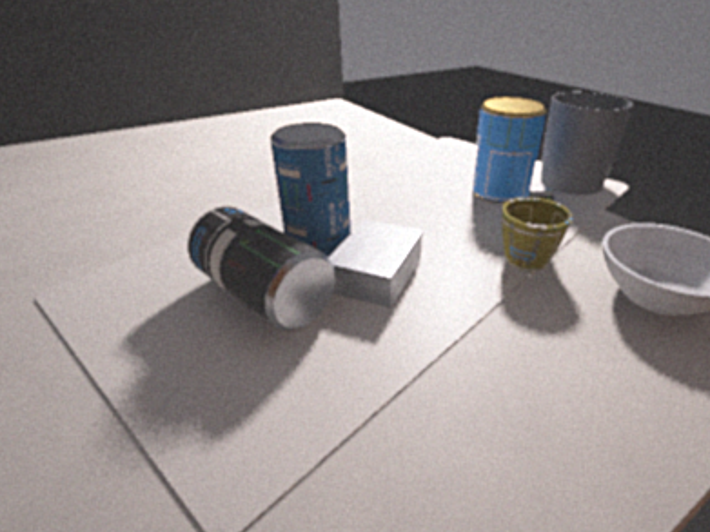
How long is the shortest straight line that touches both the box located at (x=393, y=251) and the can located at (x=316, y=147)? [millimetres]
6 millimeters
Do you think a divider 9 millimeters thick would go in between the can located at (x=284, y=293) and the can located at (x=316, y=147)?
Yes
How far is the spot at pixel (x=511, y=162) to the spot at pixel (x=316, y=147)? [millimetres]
254 millimeters
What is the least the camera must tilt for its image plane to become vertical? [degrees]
33°
